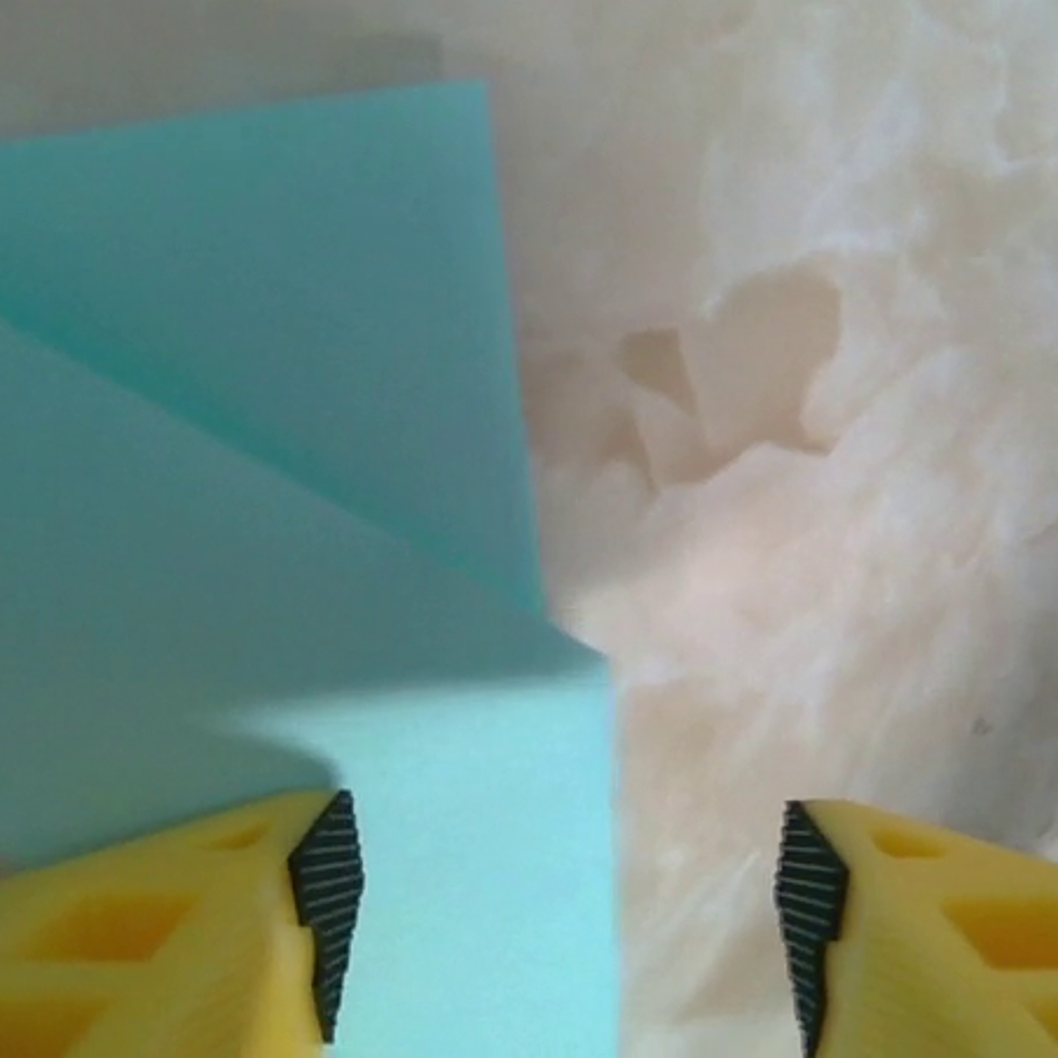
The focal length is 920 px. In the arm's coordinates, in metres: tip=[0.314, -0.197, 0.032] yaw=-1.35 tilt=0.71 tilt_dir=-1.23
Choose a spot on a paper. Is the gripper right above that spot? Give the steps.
Paper: at (118, 619)
Where the gripper would land: (494, 776)
Gap right in the image ≈ -0.034 m
Gap up in the image ≈ 0.030 m
Image right, in the arm's axes = (cos(yaw), sin(yaw)) = (cos(-1.35), sin(-1.35)) = (0.219, -0.976)
Image up, in the arm's axes = (-sin(yaw), cos(yaw)) = (0.976, 0.219)
Move = gap right * image right + gap up * image up = -0.034 * (0.219, -0.976) + 0.030 * (0.976, 0.219) = (0.022, 0.040) m
Goal = tip + move = (0.314, -0.197) + (0.022, 0.040) = (0.336, -0.157) m
Distance to move = sqrt(0.022^2 + 0.040^2) = 0.046 m
Lined up (within 0.02 m)? 0.046 >= 0.02, so no
